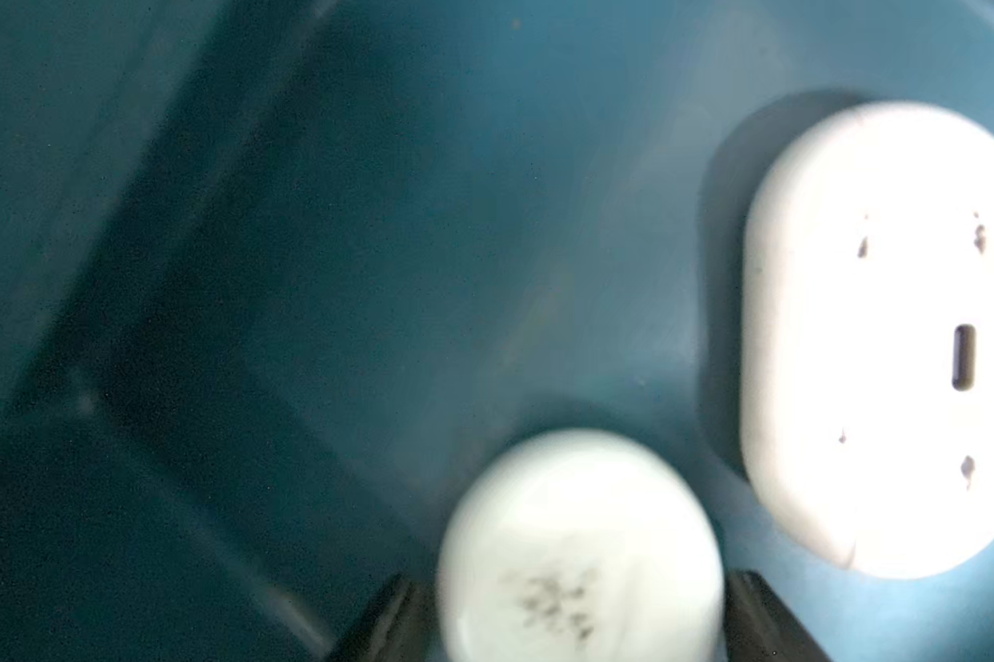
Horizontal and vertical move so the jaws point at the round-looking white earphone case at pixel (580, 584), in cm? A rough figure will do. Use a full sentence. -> In its own frame, the gripper should go toward the round-looking white earphone case by 0 cm to the right and 1 cm up.
